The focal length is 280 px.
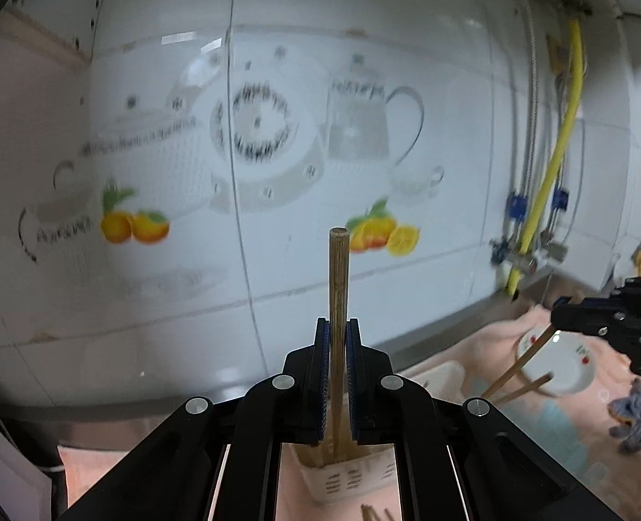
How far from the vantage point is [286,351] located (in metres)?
0.308

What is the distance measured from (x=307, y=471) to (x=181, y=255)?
21.2 cm

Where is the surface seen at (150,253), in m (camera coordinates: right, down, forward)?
(-0.148, -0.005, 0.212)

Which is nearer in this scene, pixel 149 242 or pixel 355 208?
pixel 149 242

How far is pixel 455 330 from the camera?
0.388 metres

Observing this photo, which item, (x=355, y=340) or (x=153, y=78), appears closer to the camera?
(x=355, y=340)

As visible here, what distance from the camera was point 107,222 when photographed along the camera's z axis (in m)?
0.185

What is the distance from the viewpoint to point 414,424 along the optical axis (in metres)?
0.060

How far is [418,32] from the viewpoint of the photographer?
21.2cm

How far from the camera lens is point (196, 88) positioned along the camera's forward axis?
0.573ft

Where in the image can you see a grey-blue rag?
[640, 422]

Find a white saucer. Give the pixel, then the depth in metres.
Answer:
[558,363], 0.366 metres

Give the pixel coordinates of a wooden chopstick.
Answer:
(337,290)

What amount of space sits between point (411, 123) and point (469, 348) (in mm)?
366

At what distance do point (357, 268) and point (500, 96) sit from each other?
0.318 metres

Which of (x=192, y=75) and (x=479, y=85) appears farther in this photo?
(x=479, y=85)

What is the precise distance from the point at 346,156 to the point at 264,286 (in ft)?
0.475

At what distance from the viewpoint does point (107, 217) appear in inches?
7.23

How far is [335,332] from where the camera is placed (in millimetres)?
116

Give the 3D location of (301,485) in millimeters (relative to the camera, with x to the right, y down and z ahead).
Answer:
(-29, 282, 268)

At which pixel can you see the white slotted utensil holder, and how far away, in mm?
(358, 481), 219 mm
